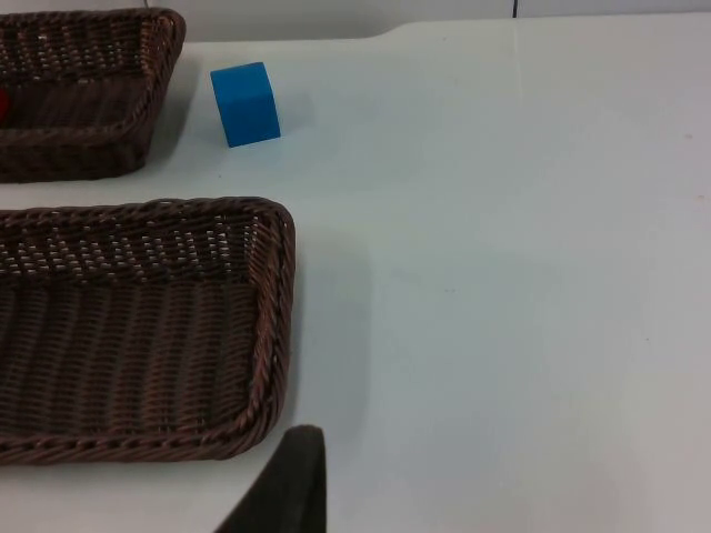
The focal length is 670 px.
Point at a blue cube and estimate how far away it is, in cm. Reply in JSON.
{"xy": [242, 88], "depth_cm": 59.0}
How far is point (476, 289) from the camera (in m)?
0.493
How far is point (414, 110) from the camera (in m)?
0.634
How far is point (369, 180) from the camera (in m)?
0.576
